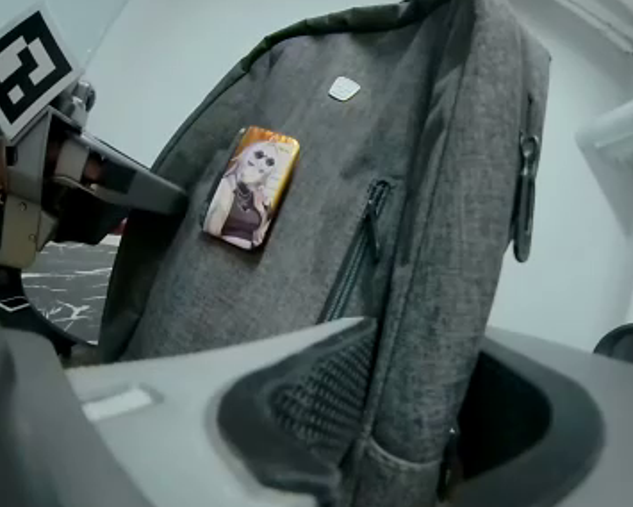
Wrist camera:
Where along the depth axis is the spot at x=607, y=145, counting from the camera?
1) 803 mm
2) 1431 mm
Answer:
1) 803 mm
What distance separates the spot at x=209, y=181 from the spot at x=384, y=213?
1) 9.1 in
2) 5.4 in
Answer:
2) 5.4 in
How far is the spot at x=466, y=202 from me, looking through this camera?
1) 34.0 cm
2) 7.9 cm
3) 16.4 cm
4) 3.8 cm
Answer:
2) 7.9 cm
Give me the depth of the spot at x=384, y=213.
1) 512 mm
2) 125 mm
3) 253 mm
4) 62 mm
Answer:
2) 125 mm
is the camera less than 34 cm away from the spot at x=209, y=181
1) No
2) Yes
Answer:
2) Yes
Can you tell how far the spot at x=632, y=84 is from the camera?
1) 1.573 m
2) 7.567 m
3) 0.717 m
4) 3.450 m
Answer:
3) 0.717 m
